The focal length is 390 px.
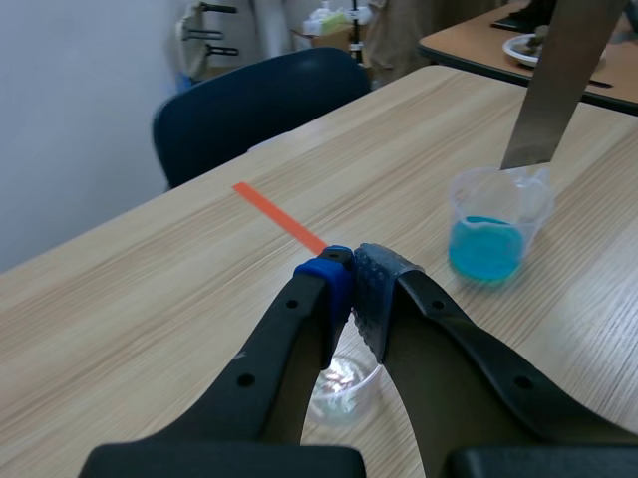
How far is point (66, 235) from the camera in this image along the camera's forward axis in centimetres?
143.3

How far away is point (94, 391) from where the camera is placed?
360mm

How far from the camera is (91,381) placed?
1.206ft

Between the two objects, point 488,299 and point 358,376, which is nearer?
point 358,376

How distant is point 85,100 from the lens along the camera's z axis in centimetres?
158.4

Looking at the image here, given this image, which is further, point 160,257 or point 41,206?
point 41,206

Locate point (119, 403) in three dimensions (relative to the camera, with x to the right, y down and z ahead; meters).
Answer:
(-0.182, 0.141, 0.350)

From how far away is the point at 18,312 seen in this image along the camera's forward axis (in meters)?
0.44

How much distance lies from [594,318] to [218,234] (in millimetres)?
418

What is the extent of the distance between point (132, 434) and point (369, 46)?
1.25 metres

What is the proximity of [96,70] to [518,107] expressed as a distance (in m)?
1.68

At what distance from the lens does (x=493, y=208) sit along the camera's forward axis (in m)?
0.43

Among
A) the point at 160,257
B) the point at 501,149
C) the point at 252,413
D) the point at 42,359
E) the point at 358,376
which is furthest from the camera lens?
the point at 501,149

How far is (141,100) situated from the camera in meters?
1.84

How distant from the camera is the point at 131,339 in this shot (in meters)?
0.40

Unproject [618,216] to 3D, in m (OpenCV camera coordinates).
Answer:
(0.349, -0.036, 0.455)

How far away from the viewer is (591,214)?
46.2 centimetres

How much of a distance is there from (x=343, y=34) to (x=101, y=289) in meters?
2.09

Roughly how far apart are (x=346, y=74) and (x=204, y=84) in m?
0.27

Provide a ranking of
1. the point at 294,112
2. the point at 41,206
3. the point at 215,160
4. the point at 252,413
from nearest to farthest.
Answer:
the point at 252,413
the point at 215,160
the point at 294,112
the point at 41,206

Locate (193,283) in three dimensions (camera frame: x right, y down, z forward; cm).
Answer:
(-14.4, 4.1, 44.4)

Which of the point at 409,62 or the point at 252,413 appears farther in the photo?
the point at 409,62

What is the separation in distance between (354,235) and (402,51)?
36.23 inches
